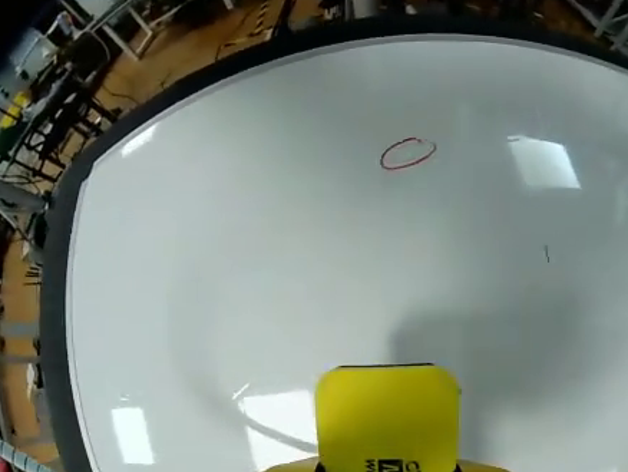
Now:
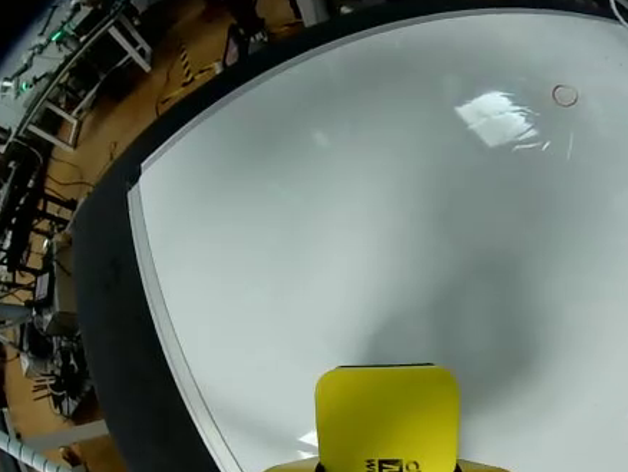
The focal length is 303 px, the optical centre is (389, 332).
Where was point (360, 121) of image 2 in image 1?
[184, 180]
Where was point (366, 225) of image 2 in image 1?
[148, 278]
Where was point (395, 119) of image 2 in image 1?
[202, 182]
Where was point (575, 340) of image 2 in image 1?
[249, 431]
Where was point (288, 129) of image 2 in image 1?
[151, 176]
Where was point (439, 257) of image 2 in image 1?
[172, 318]
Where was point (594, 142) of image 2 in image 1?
[401, 220]
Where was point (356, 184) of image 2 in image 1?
[156, 241]
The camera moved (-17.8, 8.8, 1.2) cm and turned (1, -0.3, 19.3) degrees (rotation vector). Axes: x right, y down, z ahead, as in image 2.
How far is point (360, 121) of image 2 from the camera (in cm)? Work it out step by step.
In image 1: (184, 180)
Lens distortion: too large to triangulate
Depth ≈ 17.3 cm
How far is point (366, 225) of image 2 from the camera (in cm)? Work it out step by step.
In image 1: (148, 278)
Lens distortion: too large to triangulate
Depth ≈ 17.0 cm
